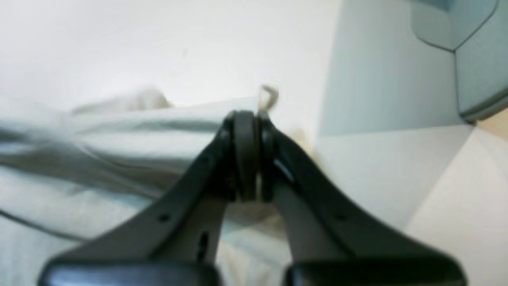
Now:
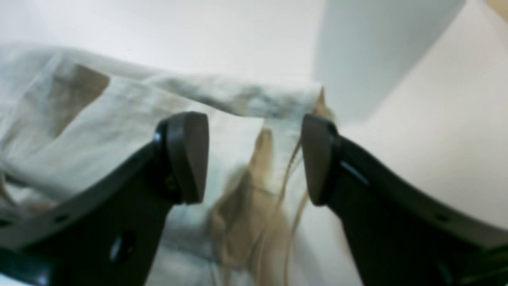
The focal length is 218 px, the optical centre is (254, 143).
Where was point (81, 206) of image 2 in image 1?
on the gripper
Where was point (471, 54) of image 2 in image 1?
[461, 212]
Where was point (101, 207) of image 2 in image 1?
on the gripper
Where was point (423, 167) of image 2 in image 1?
out of view
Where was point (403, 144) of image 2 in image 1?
out of view
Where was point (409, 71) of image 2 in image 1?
hidden
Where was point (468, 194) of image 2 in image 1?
out of view
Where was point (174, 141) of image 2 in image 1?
moved
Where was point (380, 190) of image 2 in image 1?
on the gripper
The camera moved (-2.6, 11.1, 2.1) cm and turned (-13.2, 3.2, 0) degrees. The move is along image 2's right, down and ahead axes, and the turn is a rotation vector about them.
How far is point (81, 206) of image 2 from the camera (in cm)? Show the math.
Same point in image 1: it moves with the camera, so can't triangulate
Depth by eye ≈ 5.7 cm
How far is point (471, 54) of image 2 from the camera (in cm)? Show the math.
Same point in image 1: (461, 212)
Lens distortion: small
Without the rotation = (461, 212) rotated by (13.2, -3.2, 0) degrees = (431, 158)
Parallax in y = 158 − 54 = 104 px
Pixels from centre = 158 − 143 = 15 px
Depth = (focal length × move down − pixels from centre × move ahead) ÷ parallax = (218 × 11.1 − 15 × 2.1) ÷ 104 = (2419.8 − 31.5) ÷ 104 = 2388.3 ÷ 104 = 23.0 cm
